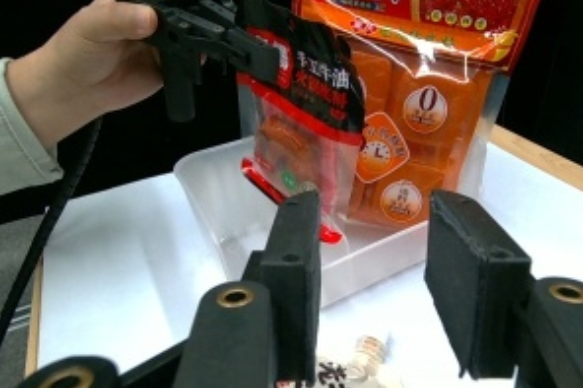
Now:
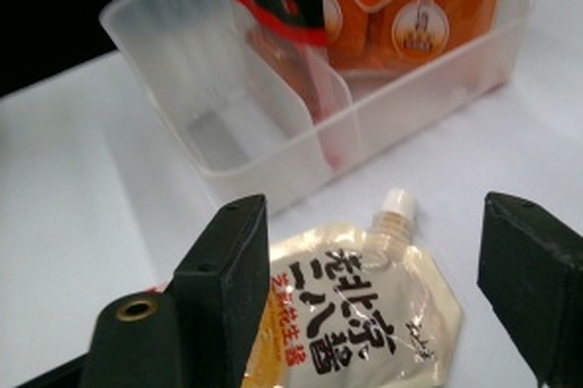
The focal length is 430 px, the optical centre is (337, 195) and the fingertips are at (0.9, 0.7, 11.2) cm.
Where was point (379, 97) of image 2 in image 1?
[368, 250]
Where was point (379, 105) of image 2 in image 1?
[368, 255]
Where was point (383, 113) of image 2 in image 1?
[370, 260]
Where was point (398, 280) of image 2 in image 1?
out of view
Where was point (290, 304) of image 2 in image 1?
out of view
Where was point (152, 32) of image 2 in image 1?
[204, 177]
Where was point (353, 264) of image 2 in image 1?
[339, 375]
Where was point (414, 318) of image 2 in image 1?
out of view
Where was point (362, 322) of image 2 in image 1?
out of view
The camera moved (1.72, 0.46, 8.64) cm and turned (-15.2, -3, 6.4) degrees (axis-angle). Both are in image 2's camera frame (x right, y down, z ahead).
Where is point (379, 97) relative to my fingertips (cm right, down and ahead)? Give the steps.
Same point in image 1: (368, 250)
Lens distortion: small
With the camera's turn undone = (368, 250) rotated by (15.2, 3, -6.4) degrees = (390, 130)
Shift in y = 130 - 97 = 33 px
Pixels from centre = 130 - 195 = -65 px
Depth = (focal length × move down - pixels from centre × move ahead) / shift = (430 × 0.46 - (-65) × 8.64) / 33 = (197.8 - (-561.6)) / 33 = 759.4 / 33 = 23.0 cm
Right of the camera = (x - centre x) × depth / focal length = (379 - 337) × 23.0 / 430 = 2.2 cm
Down from the camera = (y - centre y) × depth / focal length = (97 - 195) × 23.0 / 430 = -5.2 cm
Offset = (right, down, depth) - fingertips = (2.2, -5.2, 23.0) - (0.9, 0.7, 11.2) = (1.3, -5.9, 11.8) cm
Between the fingers? no
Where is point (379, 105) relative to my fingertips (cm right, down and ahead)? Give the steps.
Same point in image 1: (368, 255)
Lens distortion: small
With the camera's turn undone = (368, 255) rotated by (15.2, 3, -6.4) degrees = (391, 135)
Shift in y = 135 - 105 = 30 px
Pixels from centre = 135 - 195 = -60 px
Depth = (focal length × move down - pixels from centre × move ahead) / shift = (430 × 0.46 - (-60) × 8.64) / 30 = (197.8 - (-518.4)) / 30 = 716.2 / 30 = 23.9 cm
Right of the camera = (x - centre x) × depth / focal length = (379 - 337) × 23.9 / 430 = 2.3 cm
Down from the camera = (y - centre y) × depth / focal length = (105 - 195) × 23.9 / 430 = -5.0 cm
Offset = (right, down, depth) - fingertips = (2.3, -5.0, 23.9) - (0.9, 0.7, 11.2) = (1.4, -5.7, 12.7) cm
Between the fingers? no
